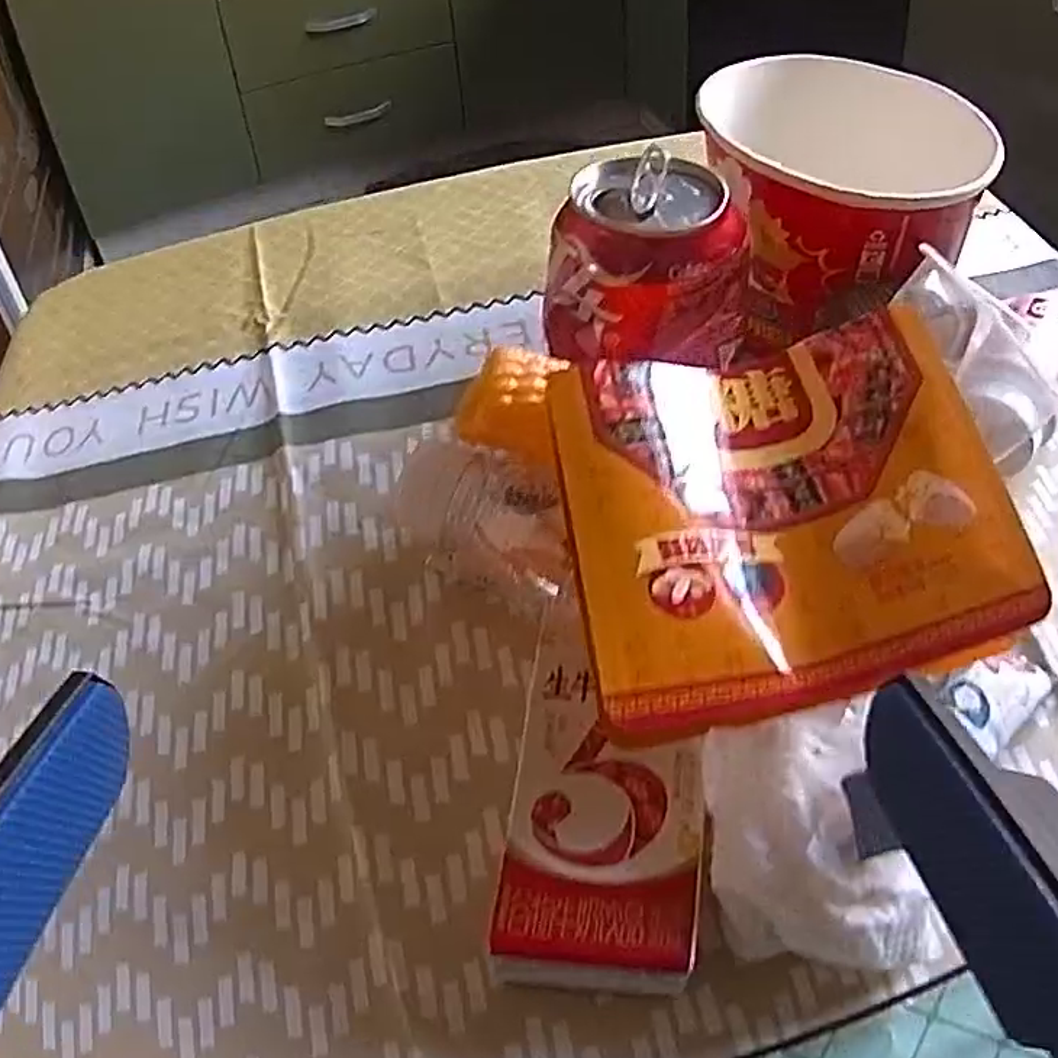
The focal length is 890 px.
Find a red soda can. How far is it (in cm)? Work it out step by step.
Position in the image: (651, 254)
Opposite edges: (551, 252), (748, 258)
Size in the image = √((748 - 551)² + (258 - 252)²) = 197 px
Real size ≈ 6.6 cm
Depth = focal length · real size / size in the image = 890 · 6.6 / 197 = 29.8 cm
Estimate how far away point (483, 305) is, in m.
0.434
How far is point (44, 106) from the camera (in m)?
1.546
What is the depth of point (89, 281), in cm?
49.5
